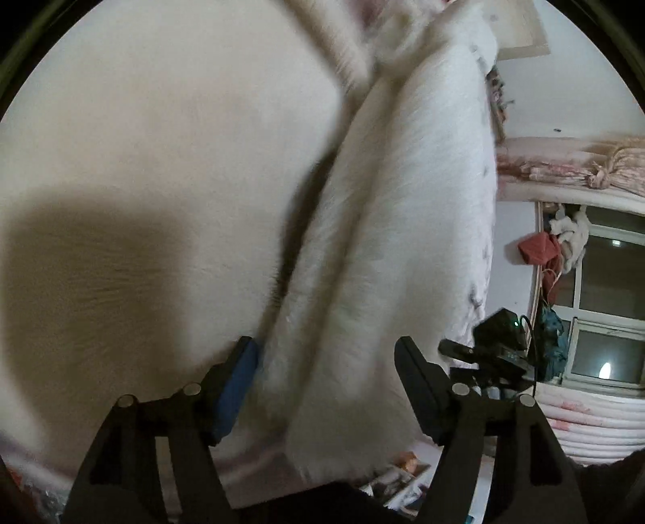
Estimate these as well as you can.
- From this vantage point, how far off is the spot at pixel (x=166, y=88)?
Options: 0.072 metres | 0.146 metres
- 0.072 metres
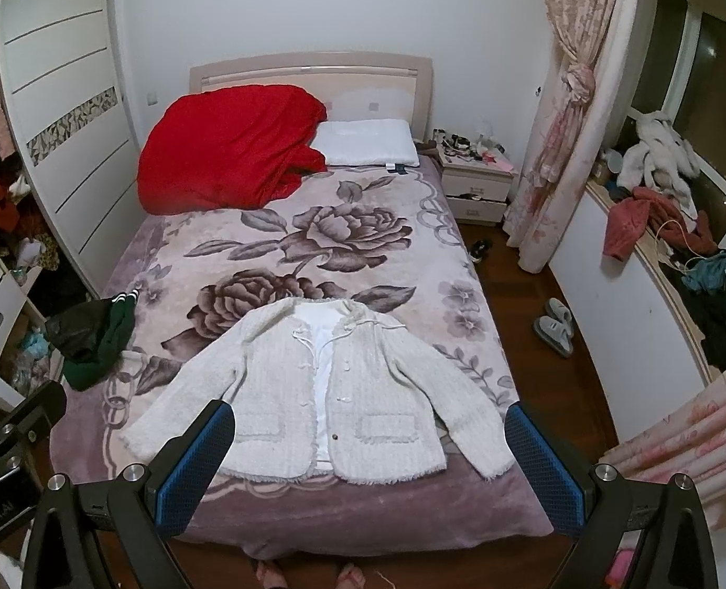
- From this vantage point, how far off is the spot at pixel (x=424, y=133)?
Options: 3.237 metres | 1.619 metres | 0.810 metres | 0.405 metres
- 1.619 metres
